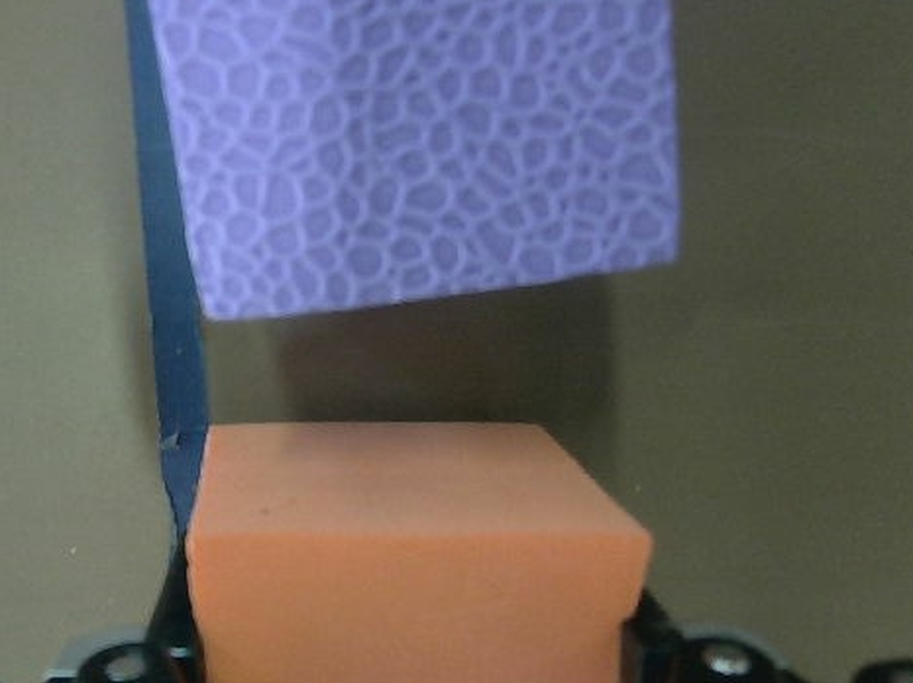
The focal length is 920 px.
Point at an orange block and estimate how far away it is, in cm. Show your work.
Position in the image: (415, 591)
Endpoints: (199, 625), (619, 625)
Size in pixels = 619 - 199 = 420 px
Real size ≈ 5.5 cm
Distance = focal length * real size / size in pixels = 920 * 5.5 / 420 = 12.0 cm
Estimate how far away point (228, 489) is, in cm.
13.2
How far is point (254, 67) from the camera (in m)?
0.104
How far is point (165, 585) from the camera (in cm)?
13.3
